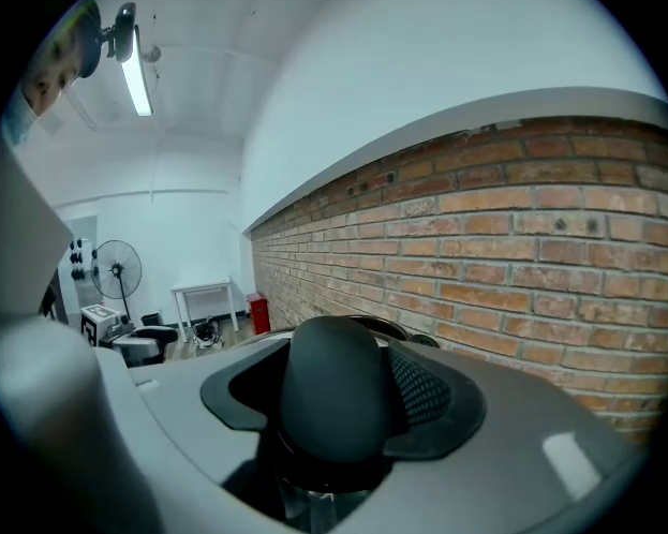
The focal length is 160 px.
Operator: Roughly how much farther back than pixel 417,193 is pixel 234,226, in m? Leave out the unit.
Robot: 1.94
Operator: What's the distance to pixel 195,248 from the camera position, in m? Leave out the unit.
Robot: 2.03
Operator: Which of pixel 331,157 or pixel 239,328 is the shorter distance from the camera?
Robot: pixel 331,157
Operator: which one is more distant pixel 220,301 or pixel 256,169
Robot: pixel 220,301
